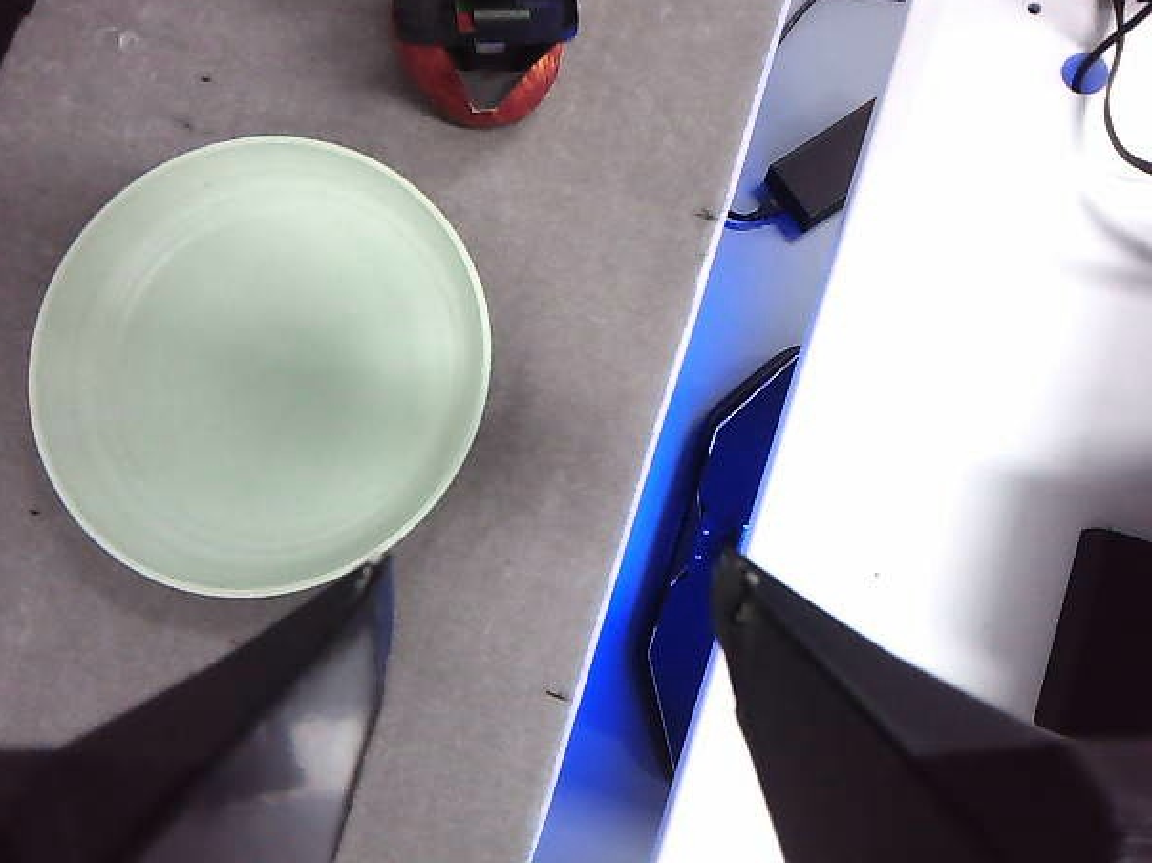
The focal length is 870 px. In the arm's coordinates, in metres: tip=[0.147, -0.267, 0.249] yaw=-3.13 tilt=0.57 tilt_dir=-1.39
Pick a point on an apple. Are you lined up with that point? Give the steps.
Apple: pixel (530, 88)
Where the gripper would land: (619, 582)
Gap right in the picture ≈ -0.032 m
Gap up in the picture ≈ 0.205 m
Picture right, in the arm's axes = (cos(yaw), sin(yaw)) = (cos(-3.13), sin(-3.13)) = (-1.000, -0.012)
Picture up, in the arm's axes = (-sin(yaw), cos(yaw)) = (0.012, -1.000)
Move = gap right * picture right + gap up * picture up = -0.032 * (-1.000, -0.012) + 0.205 * (0.012, -1.000) = (0.034, -0.205) m
New position = tip + move = (0.147, -0.267) + (0.034, -0.205) = (0.181, -0.472) m
Length of the move = sqrt(0.034^2 + (-0.205)^2) = 0.208 m
Lined up (within 0.02 m)? 0.208 >= 0.02, so no
